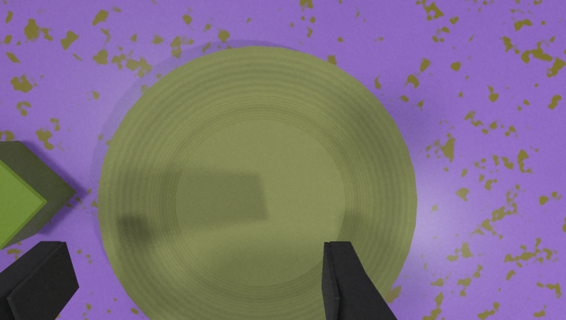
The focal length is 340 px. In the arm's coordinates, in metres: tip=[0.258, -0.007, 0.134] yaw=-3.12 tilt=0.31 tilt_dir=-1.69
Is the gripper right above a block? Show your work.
Block: at (27, 193)
Spot straight below the gripper: (217, 227)
Gap right in the image ≈ -0.084 m
Gap up in the image ≈ 0.023 m
Image right, in the arm's axes = (cos(yaw), sin(yaw)) = (cos(-3.12), sin(-3.12)) = (-1.000, -0.022)
Image up, in the arm's axes = (-sin(yaw), cos(yaw)) = (0.022, -1.000)
Move = gap right × image right + gap up × image up = -0.084 × (-1.000, -0.022) + 0.023 × (0.022, -1.000) = (0.085, -0.021) m
New position = tip + move = (0.258, -0.007) + (0.085, -0.021) = (0.343, -0.028) m
Length of the move = √(0.085² + (-0.021)²) = 0.088 m
Lined up (within 0.02 m)? 0.088 ≥ 0.02, so no
